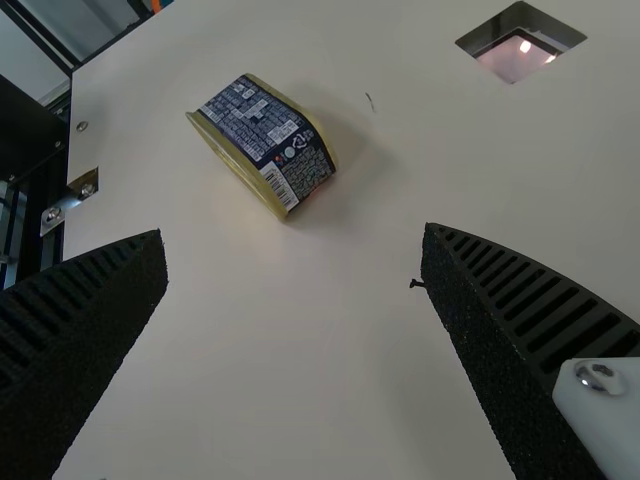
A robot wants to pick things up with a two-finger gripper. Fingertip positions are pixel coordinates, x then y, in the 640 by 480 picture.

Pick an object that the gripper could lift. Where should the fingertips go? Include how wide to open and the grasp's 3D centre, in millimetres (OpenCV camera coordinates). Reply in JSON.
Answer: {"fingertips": [[225, 181], [308, 107]], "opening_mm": 74, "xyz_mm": [-35, -63, 260]}

